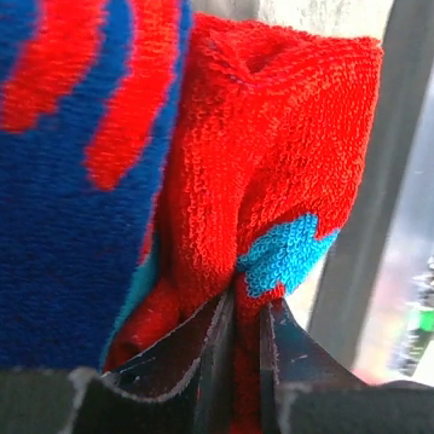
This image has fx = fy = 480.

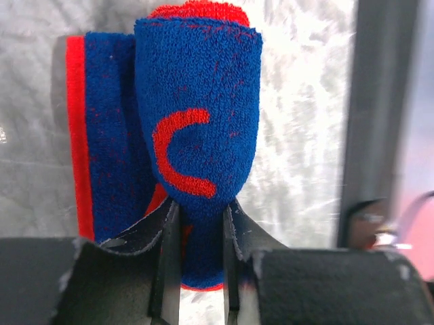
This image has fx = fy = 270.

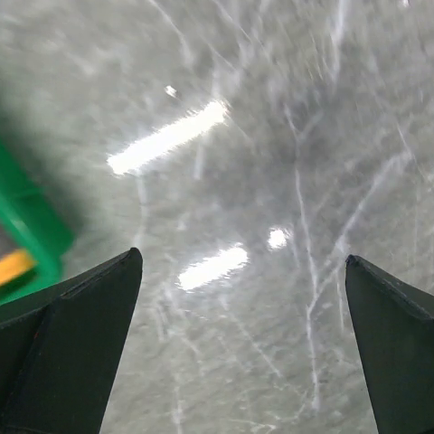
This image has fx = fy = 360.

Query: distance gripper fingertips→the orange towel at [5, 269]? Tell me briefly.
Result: 18.1 cm away.
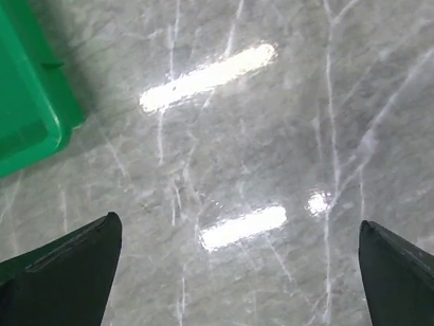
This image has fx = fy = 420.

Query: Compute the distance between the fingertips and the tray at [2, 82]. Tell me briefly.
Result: Something like 29.3 cm.
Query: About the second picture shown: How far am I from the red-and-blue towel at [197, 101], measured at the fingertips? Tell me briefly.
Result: Close to 6.2 cm.
